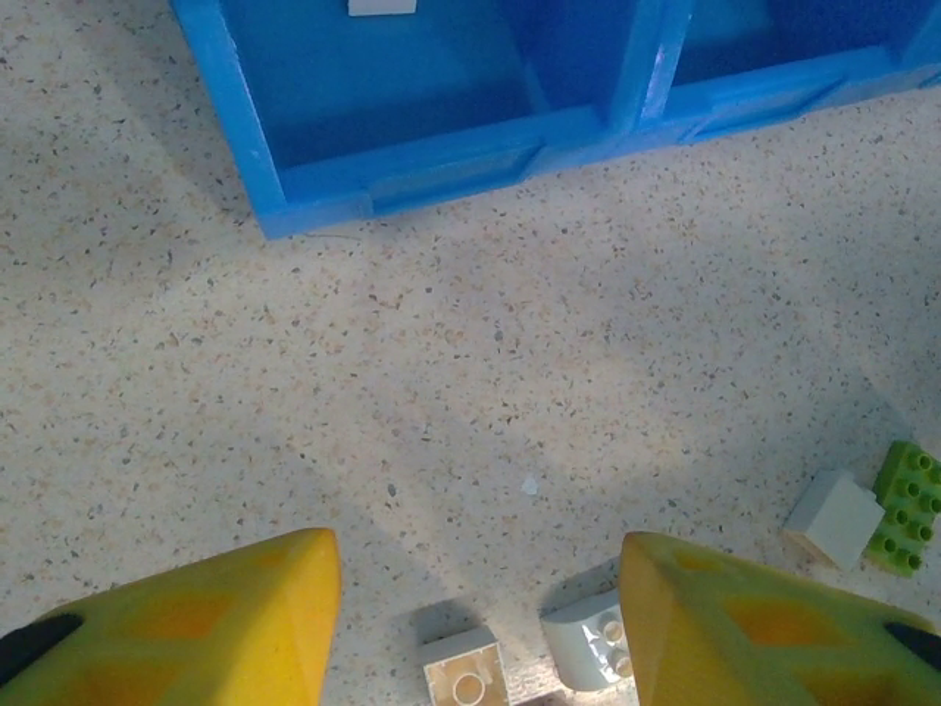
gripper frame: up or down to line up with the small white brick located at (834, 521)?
down
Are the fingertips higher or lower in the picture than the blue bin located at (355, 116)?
lower
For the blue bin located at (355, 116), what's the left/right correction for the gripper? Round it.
left: 2 inches
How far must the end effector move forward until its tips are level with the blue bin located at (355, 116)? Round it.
approximately 8 inches
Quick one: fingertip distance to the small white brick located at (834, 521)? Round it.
approximately 10 inches
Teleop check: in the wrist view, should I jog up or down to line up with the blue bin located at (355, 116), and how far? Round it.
up: 2 inches
